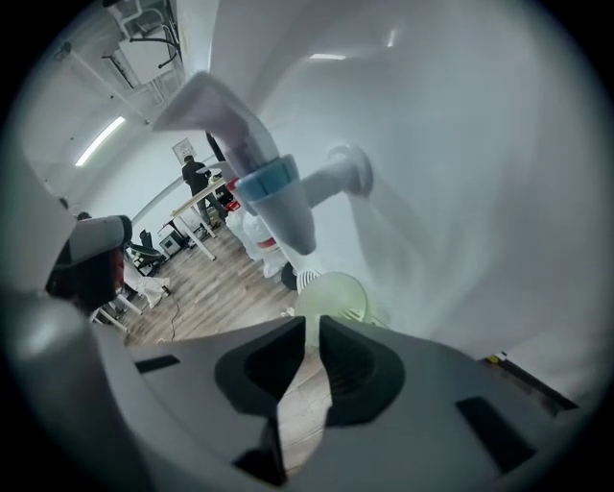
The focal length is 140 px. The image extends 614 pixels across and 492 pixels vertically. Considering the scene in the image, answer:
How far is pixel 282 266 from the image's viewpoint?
45.45 inches

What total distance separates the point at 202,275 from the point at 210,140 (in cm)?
163.5

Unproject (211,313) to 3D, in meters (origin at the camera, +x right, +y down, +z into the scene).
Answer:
(-0.848, 0.589, 1.040)

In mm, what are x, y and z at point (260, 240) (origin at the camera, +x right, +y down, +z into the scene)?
(-366, -35, 1036)

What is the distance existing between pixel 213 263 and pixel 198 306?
631mm

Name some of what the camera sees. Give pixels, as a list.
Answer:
- pale green translucent cup (334,295)

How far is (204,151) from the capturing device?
2955 millimetres

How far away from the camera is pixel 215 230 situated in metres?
2.677

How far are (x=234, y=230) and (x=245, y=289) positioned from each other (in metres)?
0.504

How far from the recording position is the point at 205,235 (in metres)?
2.695

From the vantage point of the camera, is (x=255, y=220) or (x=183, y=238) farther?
(x=183, y=238)

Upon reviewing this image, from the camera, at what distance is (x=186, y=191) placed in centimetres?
311.6

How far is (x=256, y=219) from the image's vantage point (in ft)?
3.068

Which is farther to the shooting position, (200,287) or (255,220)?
(200,287)

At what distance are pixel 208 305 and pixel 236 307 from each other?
15.20 inches

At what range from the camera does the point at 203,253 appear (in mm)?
2052

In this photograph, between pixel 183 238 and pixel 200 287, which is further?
pixel 183 238

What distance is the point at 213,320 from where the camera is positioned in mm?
977
